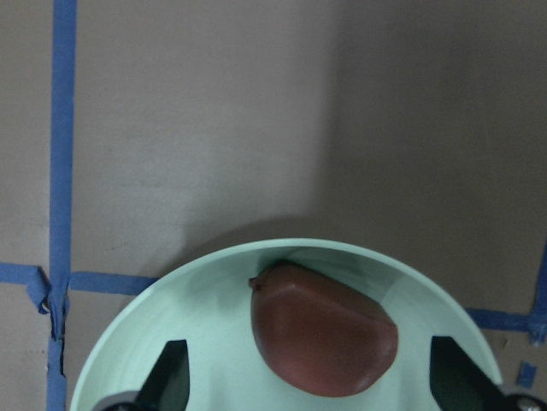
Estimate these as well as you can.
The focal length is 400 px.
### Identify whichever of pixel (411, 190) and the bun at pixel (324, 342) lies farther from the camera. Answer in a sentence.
Between pixel (411, 190) and the bun at pixel (324, 342), the greater distance from the camera belongs to pixel (411, 190).

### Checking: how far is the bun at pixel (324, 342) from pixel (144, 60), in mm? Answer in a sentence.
The bun at pixel (324, 342) and pixel (144, 60) sit about 141 millimetres from each other.

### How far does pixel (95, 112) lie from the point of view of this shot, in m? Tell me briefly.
In camera coordinates, pixel (95, 112) has a depth of 0.177 metres.

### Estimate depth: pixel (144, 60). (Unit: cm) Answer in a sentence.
Relative to the camera, pixel (144, 60) sits at a depth of 17.4 centimetres.

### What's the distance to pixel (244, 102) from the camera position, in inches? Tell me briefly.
The distance from the camera to pixel (244, 102) is 7.0 inches.

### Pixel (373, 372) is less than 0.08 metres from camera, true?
No.

